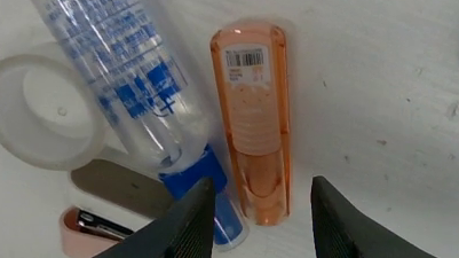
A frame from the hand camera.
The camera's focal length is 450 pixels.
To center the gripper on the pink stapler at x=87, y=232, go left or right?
left
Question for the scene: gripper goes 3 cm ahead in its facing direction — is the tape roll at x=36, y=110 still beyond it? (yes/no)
yes
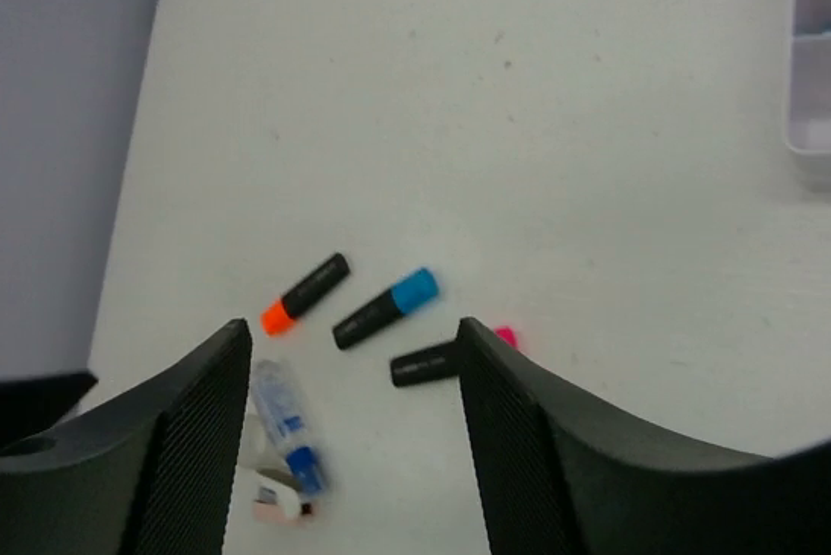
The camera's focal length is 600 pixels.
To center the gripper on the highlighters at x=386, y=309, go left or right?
right
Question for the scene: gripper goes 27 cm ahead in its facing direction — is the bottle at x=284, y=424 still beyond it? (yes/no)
no
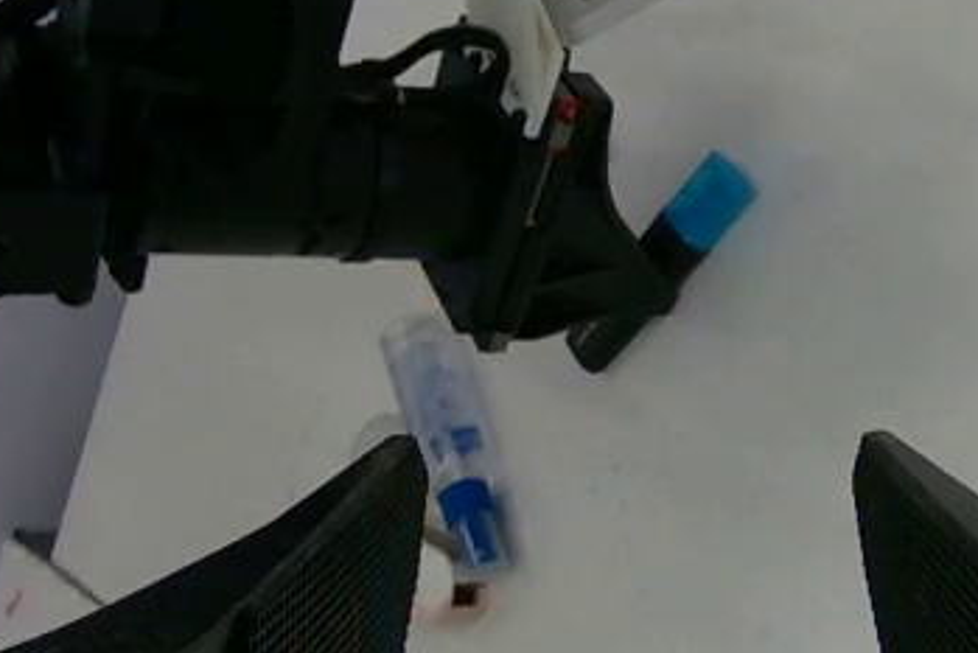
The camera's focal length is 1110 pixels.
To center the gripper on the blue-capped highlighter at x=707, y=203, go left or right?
right
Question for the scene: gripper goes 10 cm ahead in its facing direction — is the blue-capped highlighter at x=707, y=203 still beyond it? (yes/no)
yes
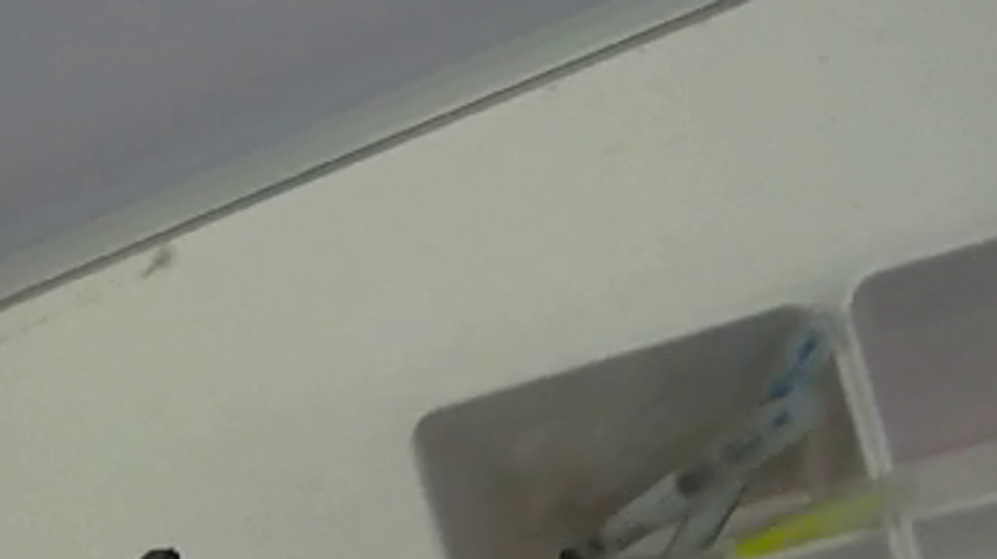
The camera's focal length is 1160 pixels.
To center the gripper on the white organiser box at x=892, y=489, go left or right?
right
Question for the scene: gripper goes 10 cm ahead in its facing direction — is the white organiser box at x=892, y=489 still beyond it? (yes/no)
no
